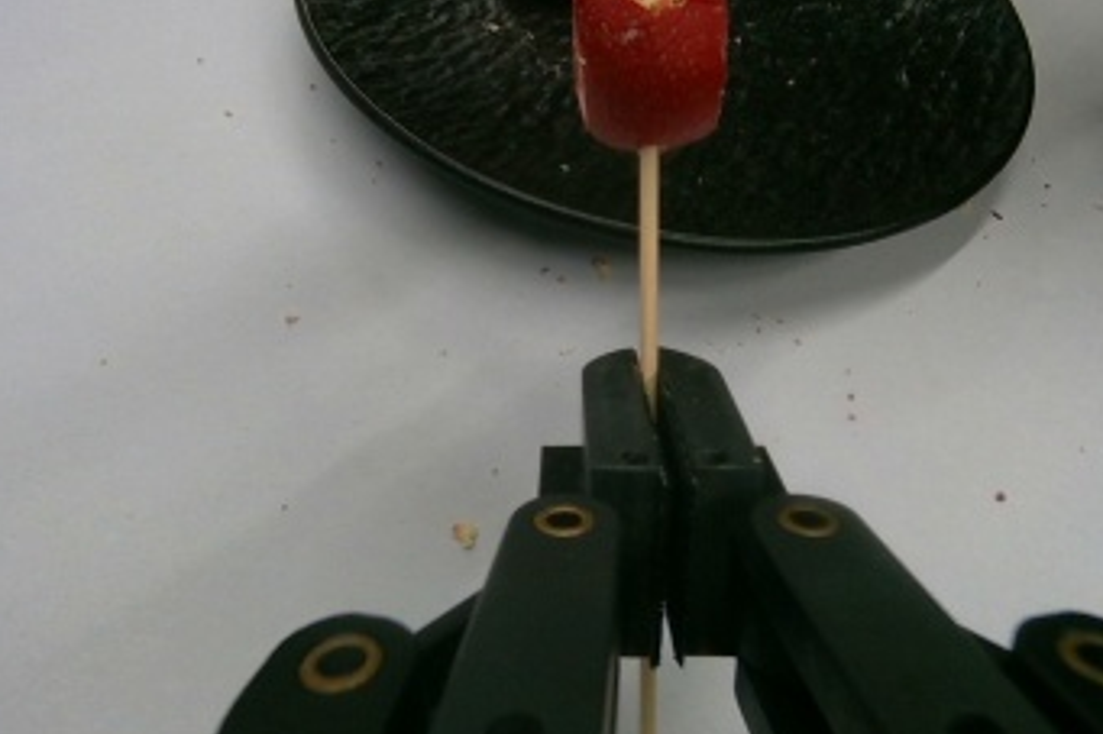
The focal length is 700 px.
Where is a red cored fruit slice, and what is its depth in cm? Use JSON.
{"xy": [651, 37], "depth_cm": 8.2}
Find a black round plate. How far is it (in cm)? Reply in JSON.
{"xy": [878, 98], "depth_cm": 19.6}
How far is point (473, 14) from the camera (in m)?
0.195
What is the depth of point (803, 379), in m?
0.159
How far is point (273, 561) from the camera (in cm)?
12.7
